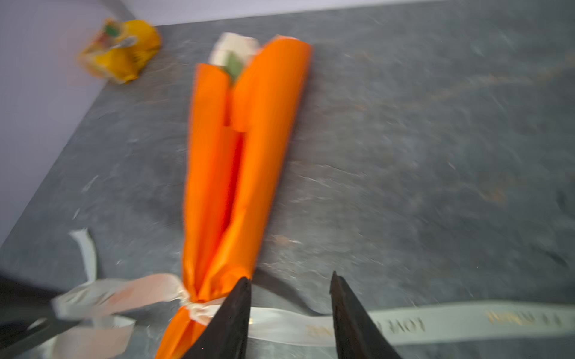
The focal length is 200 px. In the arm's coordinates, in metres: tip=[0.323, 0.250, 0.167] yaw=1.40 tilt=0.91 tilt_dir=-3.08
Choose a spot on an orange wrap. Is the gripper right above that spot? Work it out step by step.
Orange wrap: pixel (242, 116)
Spot straight below the gripper: (326, 275)
Gap right in the image ≈ -0.086 m
Gap up in the image ≈ 0.176 m
Image right, in the arm's axes = (cos(yaw), sin(yaw)) = (cos(1.40), sin(1.40)) = (0.170, 0.985)
Image up, in the arm's axes = (-sin(yaw), cos(yaw)) = (-0.985, 0.170)
Move = gap right × image right + gap up × image up = -0.086 × (0.170, 0.985) + 0.176 × (-0.985, 0.170) = (-0.188, -0.055) m
Target = tip + move = (0.323, 0.250) + (-0.188, -0.055) = (0.135, 0.195) m
Length of the move = √((-0.188)² + (-0.055)²) = 0.196 m
Lined up (within 0.02 m)? 0.196 ≥ 0.02, so no
